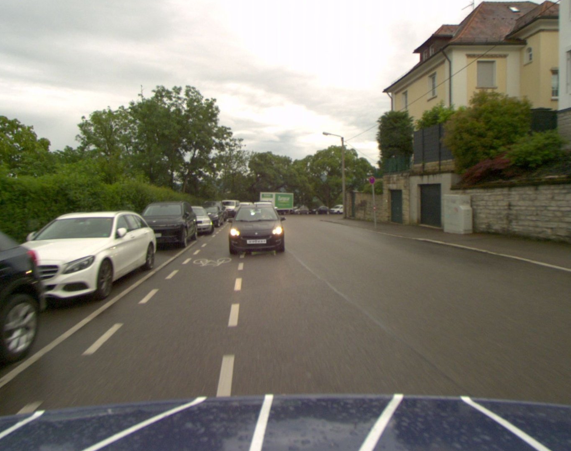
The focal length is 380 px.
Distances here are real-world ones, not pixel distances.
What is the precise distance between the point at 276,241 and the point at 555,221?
8.41 metres

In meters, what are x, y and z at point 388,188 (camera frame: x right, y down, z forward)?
(6.76, -2.52, 25.40)

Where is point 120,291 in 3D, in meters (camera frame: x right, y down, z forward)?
(-3.28, 1.29, 7.56)

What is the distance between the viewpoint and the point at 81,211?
13.5 m

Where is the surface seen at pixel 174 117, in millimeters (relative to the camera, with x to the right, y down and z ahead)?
(-10500, -10139, 35080)

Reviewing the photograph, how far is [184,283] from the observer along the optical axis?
7.96 metres

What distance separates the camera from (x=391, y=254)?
11.9m

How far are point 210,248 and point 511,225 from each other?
10.7m

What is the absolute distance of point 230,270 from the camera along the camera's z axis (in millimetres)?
9378

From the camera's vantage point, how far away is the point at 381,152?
26917 millimetres

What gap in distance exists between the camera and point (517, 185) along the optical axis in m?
13.6

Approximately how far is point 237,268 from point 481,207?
423 inches

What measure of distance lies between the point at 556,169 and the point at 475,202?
351 centimetres

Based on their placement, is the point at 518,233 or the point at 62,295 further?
the point at 518,233

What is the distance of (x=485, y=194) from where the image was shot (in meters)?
15.3

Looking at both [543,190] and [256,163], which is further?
[256,163]

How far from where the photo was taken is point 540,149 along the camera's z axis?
12879 millimetres

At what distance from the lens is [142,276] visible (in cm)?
899

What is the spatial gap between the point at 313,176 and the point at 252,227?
69.5m

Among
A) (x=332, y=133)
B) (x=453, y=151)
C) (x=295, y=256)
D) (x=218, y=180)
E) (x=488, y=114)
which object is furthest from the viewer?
(x=218, y=180)

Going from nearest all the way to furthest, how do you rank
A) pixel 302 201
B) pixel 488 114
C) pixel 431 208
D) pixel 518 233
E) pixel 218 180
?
pixel 518 233
pixel 488 114
pixel 431 208
pixel 218 180
pixel 302 201

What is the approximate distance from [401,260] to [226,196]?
44.7 meters

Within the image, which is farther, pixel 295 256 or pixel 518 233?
pixel 518 233
